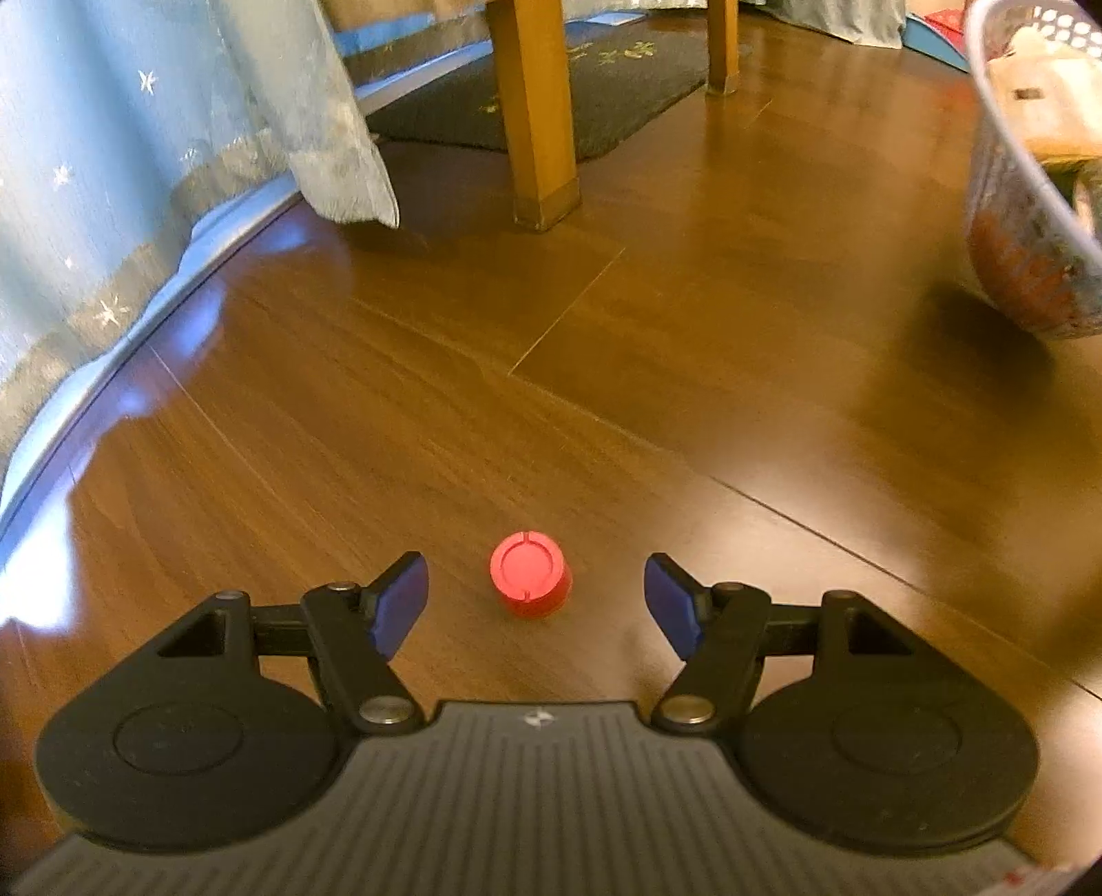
Give me the width of the red bottle cap, please. I need it in millimeters. Answer in a sentence. Write 'none' for anything that's not in the picture.
My estimate is 33 mm.
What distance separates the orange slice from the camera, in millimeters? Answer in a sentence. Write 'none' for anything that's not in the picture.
none
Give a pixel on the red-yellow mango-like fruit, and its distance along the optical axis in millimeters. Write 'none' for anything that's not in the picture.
none
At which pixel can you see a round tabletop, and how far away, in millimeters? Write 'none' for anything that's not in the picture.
none
